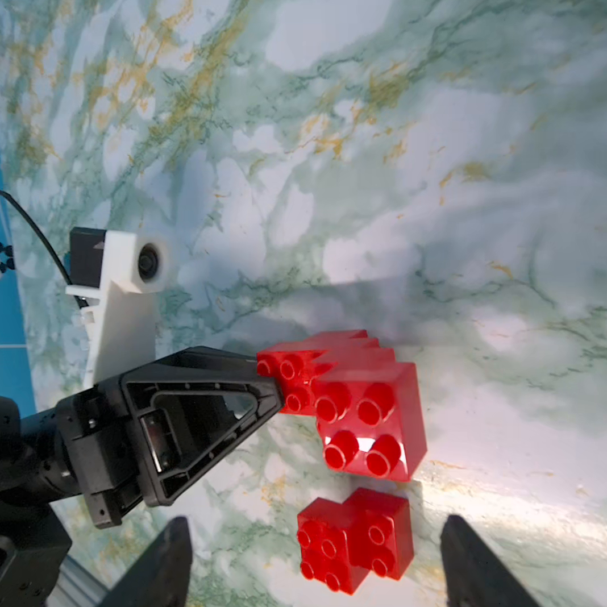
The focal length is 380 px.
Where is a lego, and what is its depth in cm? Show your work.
Location: (370, 423)
Edge pixels: (362, 367), (377, 478)
Apparent size = sqrt((377 - 362)^2 + (478 - 367)^2) = 112 px
True size ≈ 4.0 cm
Distance from the camera = focal length * true size / apparent size = 380 * 4.0 / 112 = 13.6 cm
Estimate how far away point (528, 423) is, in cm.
16.4
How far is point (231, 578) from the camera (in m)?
0.295
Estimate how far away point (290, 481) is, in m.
0.248
